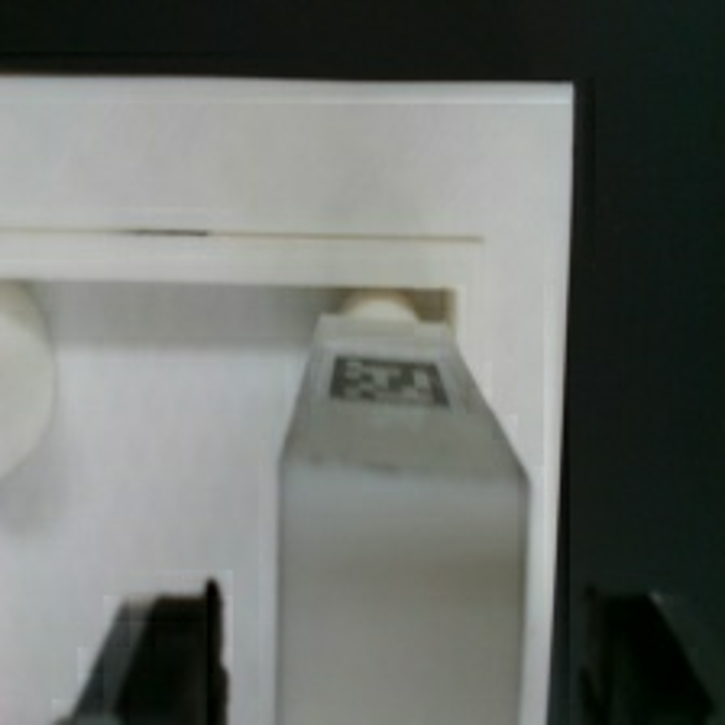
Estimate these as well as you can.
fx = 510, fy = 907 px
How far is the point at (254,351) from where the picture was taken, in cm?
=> 16
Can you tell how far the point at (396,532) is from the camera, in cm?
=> 7
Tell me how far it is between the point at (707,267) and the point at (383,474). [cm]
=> 13
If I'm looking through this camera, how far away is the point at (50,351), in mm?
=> 155
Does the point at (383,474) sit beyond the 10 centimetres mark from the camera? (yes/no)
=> No
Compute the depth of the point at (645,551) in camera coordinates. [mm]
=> 164
